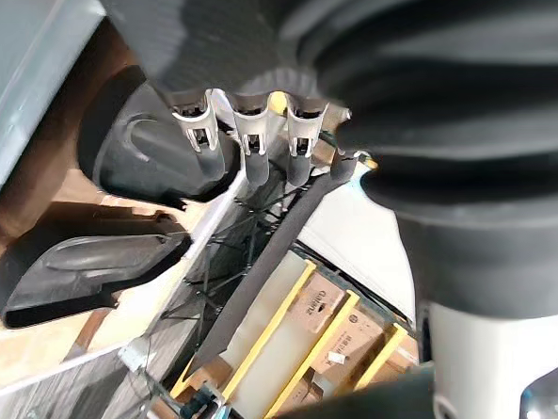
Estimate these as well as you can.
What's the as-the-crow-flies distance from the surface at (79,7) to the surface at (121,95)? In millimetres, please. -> approx. 75 millimetres
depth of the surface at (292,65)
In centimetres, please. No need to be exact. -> approx. 6 centimetres
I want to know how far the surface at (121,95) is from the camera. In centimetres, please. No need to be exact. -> approx. 27 centimetres
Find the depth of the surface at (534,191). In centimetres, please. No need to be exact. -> approx. 4 centimetres
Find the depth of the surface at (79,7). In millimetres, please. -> approx. 256 millimetres
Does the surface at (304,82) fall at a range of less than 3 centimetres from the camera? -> no
